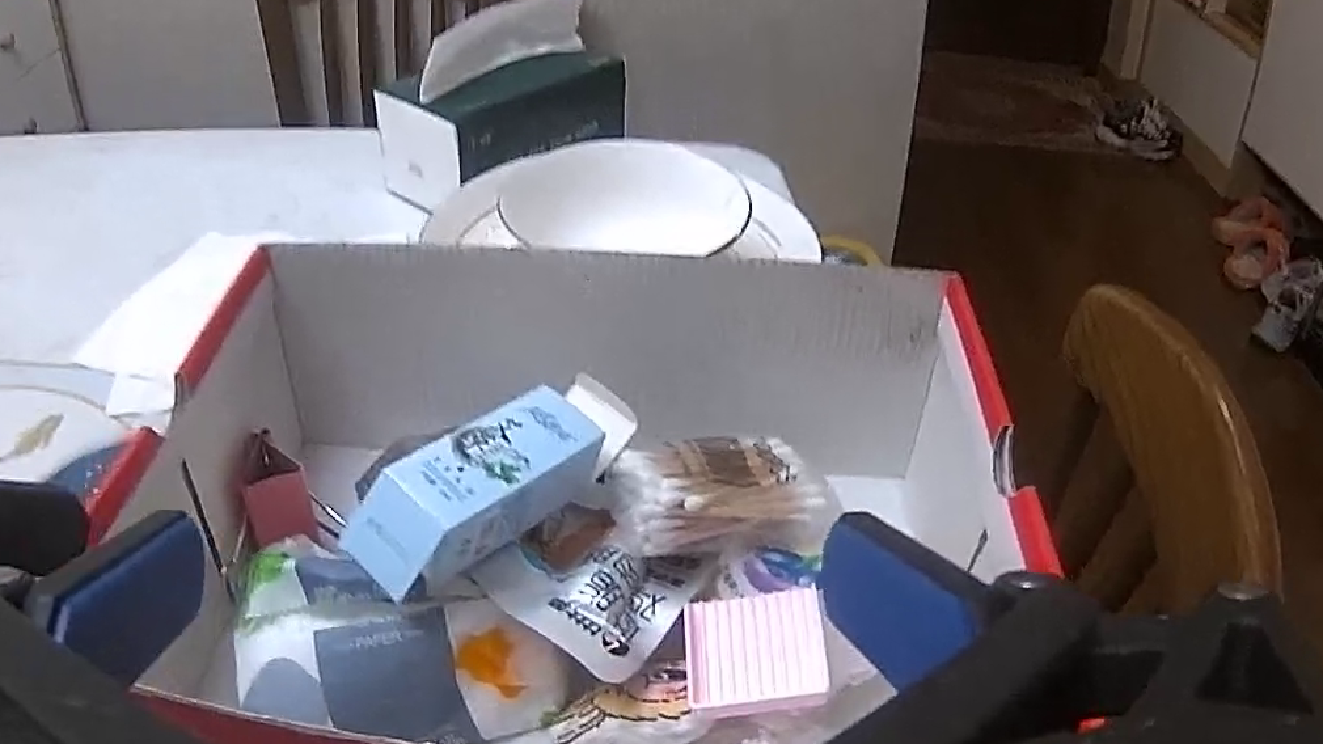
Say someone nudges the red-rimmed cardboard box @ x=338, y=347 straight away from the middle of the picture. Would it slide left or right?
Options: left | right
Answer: left
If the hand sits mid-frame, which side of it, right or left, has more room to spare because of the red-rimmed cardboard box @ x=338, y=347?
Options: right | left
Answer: right
